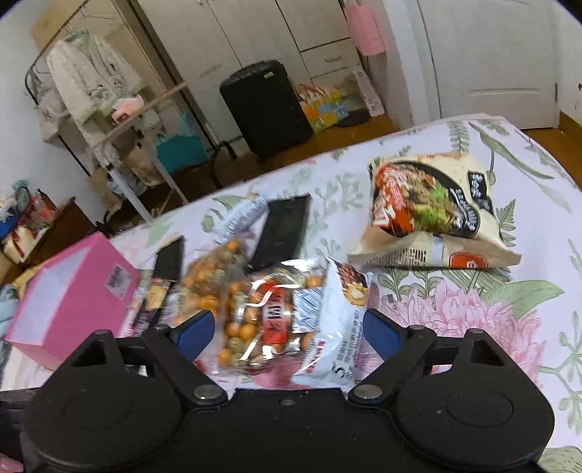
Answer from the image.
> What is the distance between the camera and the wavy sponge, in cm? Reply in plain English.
I can't tell, because I don't see any wavy sponge.
> Locate a white packet with one point.
(338,324)
> Work out how far point (461,99) is from point (75,257). [cm] Reply in plain English.
The direct distance between point (461,99) and point (75,257) works out to 147.2 cm.
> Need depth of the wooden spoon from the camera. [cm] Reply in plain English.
I can't find the wooden spoon in this picture.
